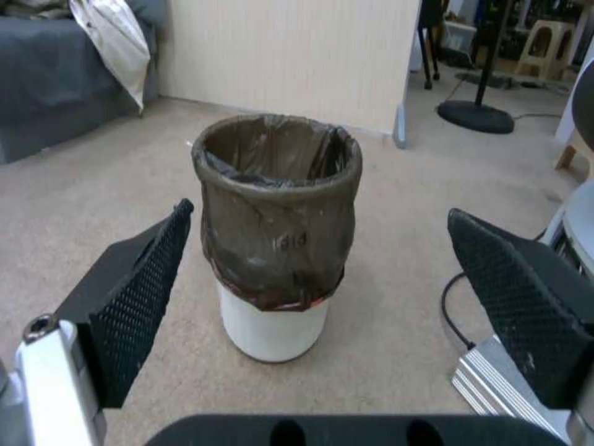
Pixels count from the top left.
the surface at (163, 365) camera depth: 448 mm
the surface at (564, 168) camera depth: 1269 mm
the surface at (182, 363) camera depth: 453 mm
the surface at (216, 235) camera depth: 422 mm
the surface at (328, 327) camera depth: 535 mm
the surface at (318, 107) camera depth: 1398 mm
